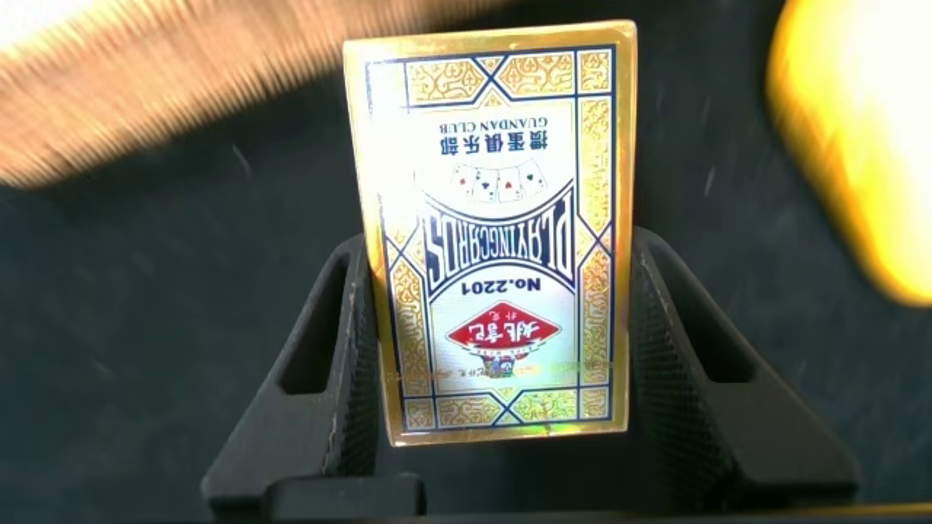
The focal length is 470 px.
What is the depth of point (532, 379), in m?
0.107
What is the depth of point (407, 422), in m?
0.110
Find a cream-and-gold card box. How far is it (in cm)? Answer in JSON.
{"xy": [492, 109], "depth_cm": 8.9}
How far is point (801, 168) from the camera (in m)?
0.179
